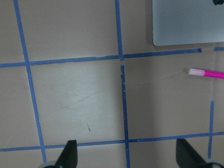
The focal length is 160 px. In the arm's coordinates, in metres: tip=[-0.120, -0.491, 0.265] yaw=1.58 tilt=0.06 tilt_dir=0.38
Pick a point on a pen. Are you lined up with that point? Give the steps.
Pen: at (206, 73)
Going straight down, the gripper lands at: (116, 89)
Error right in the image ≈ 0.232 m
Error up in the image ≈ 0.038 m
Image right, in the arm's axes = (cos(yaw), sin(yaw)) = (cos(1.58), sin(1.58)) = (-0.009, 1.000)
Image up, in the arm's axes = (-sin(yaw), cos(yaw)) = (-1.000, -0.009)
Move = error right * image right + error up * image up = 0.232 * (-0.009, 1.000) + 0.038 * (-1.000, -0.009) = (-0.040, 0.232) m
New position = tip + move = (-0.120, -0.491) + (-0.040, 0.232) = (-0.160, -0.259) m
Distance to move = sqrt((-0.040)^2 + 0.232^2) = 0.235 m
Lined up (within 0.02 m)? 0.235 >= 0.02, so no
